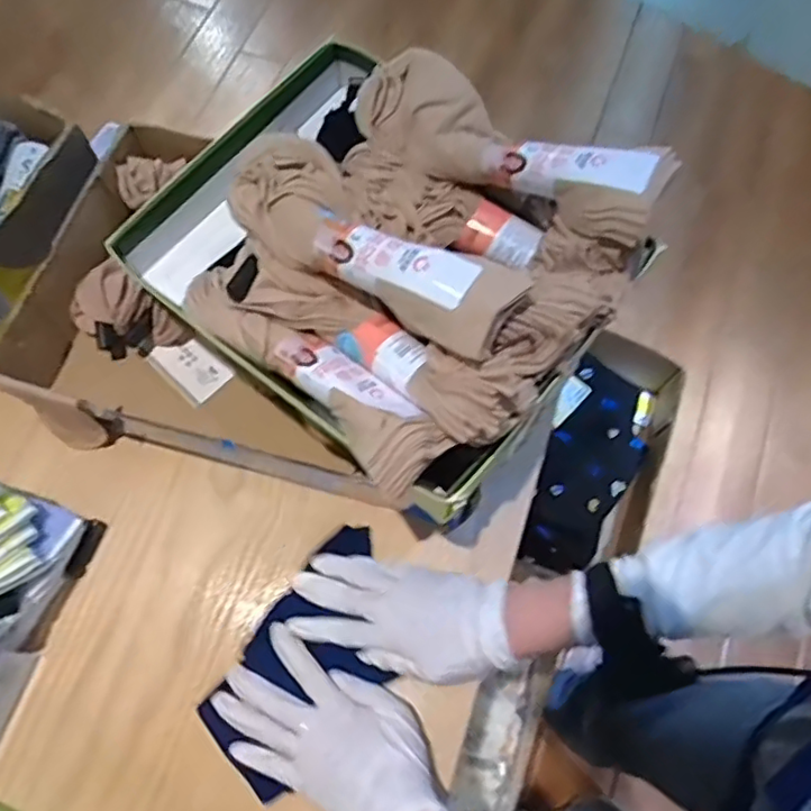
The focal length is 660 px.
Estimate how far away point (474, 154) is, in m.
0.432
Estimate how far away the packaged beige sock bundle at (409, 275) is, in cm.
44.7
